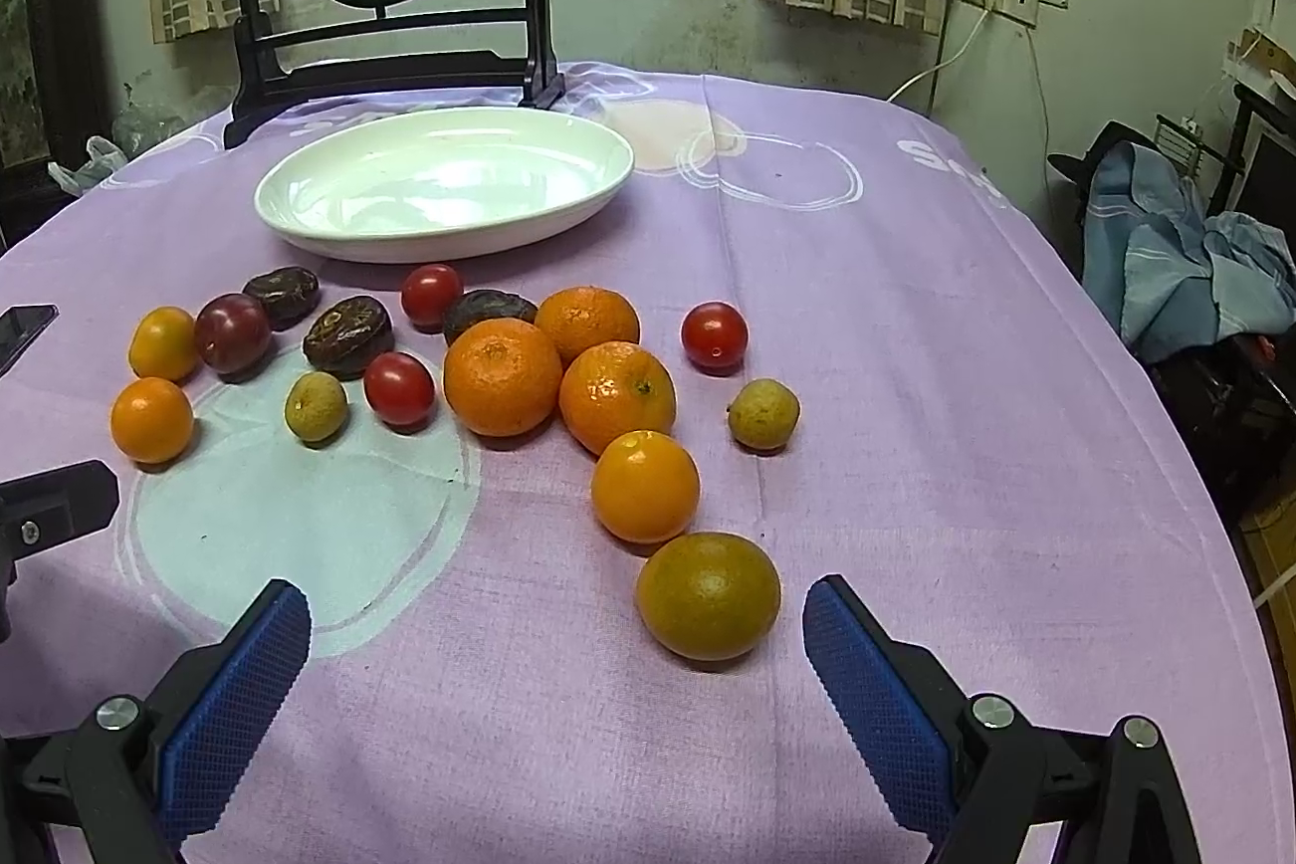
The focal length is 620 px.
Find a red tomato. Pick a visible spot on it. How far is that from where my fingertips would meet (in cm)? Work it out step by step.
Where the fingertips would meet: pixel (563, 579), depth ≈ 12.9 cm
Red tomato: pixel (713, 331), depth ≈ 25.6 cm
Ahead = object depth - fingertip depth = 25.6 - 12.9 = 12.7 cm
Right of the fingertips ≈ 6.5 cm
Down from the fingertips ≈ -7.0 cm
Straight-line distance = √(ahead² + right² + down²) = √(12.7² + 6.5² + (-7.0)²) = 15.9 cm
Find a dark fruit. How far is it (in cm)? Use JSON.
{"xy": [232, 327], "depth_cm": 25.7}
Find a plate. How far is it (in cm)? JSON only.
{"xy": [475, 179], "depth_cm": 42.0}
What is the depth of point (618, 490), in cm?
18.8
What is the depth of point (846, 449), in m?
0.23
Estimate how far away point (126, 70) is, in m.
1.17
